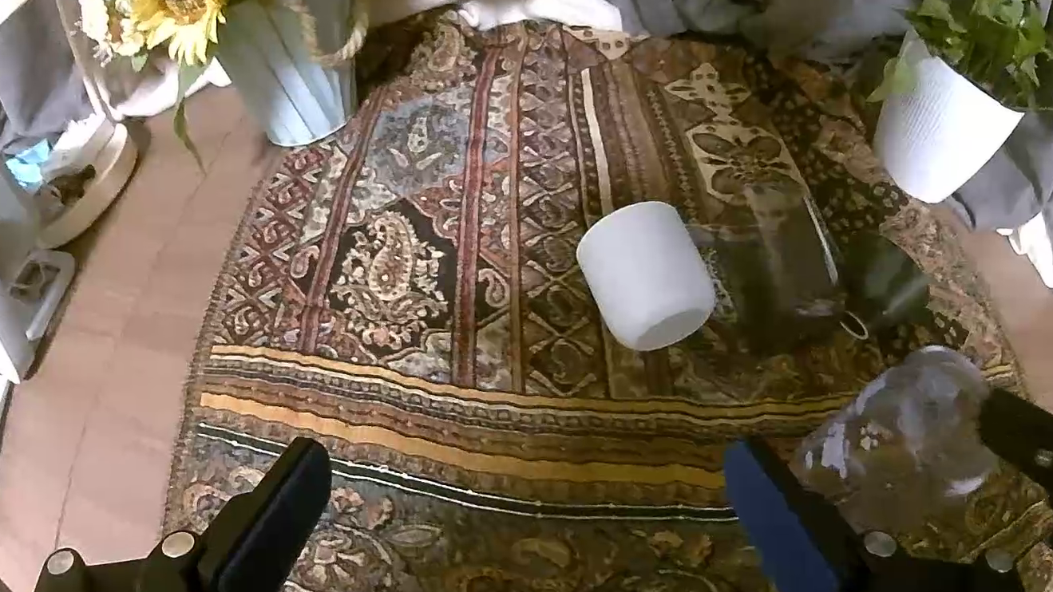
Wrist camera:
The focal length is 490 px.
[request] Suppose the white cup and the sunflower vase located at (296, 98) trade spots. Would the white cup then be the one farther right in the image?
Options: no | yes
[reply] no
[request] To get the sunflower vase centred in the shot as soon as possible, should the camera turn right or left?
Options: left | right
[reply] left
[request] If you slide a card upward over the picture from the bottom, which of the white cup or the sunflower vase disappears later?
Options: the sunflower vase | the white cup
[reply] the sunflower vase
